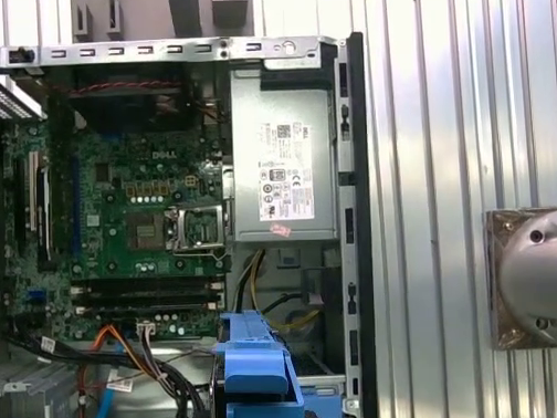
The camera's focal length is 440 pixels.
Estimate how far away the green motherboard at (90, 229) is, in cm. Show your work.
Real size ≈ 24.2 cm
Endpoints: (5, 229), (224, 231)
Size in pixels = √((224 - 5)² + (231 - 229)²) = 219 px
Depth = focal length × real size / size in pixels = 440 × 24.2 / 219 = 48.6 cm
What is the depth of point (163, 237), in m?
0.480
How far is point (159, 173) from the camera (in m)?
0.483
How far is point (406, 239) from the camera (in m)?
0.503
